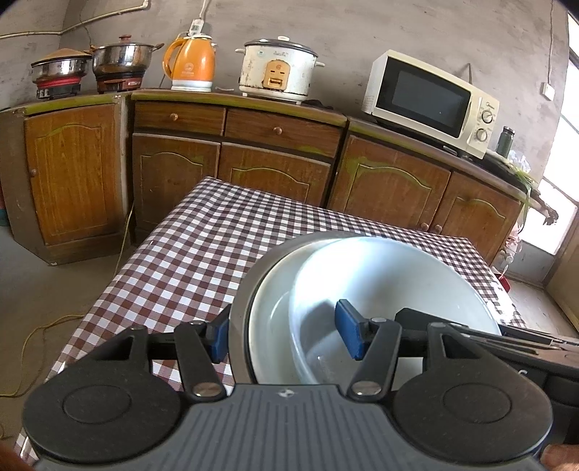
the orange kettle at (190, 62) camera depth (cm) = 77.7
the steel bowl at (241, 301)-the rice cooker at (277, 67) closer to camera = steel bowl
larger camera distance the microwave at (430, 98) or the wider white dish at (271, 319) = microwave
camera range to the white bowl at (397, 275) (cm) = 16.6
the spot at pixel (459, 434) depth (from camera) (cm) = 3.8
distance camera to the spot at pixel (130, 203) (cm) = 100.1
the spot at pixel (222, 321) depth (from camera) (cm) = 11.2
